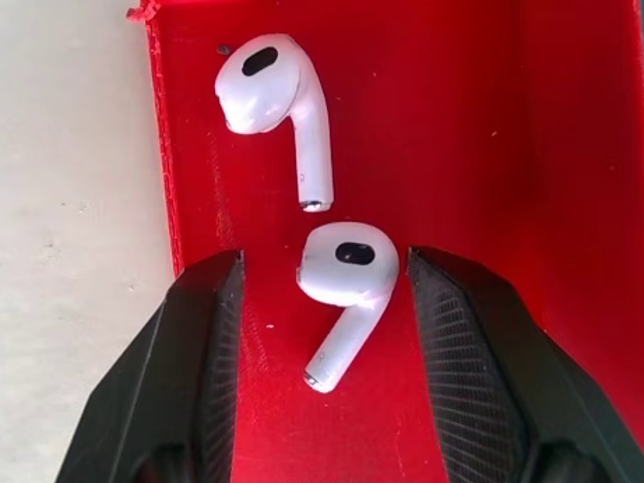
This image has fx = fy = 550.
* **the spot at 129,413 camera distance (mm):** 62
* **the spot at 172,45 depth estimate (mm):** 106
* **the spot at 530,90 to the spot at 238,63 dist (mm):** 59
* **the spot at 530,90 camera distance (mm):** 112
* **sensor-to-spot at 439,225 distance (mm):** 112
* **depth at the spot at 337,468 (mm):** 114
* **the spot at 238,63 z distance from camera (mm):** 94
